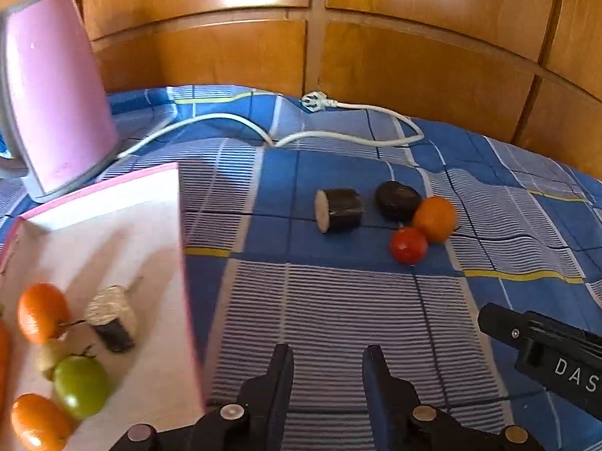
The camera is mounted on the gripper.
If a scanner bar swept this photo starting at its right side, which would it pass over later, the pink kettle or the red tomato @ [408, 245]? the pink kettle
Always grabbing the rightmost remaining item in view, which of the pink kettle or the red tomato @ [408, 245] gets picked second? the pink kettle
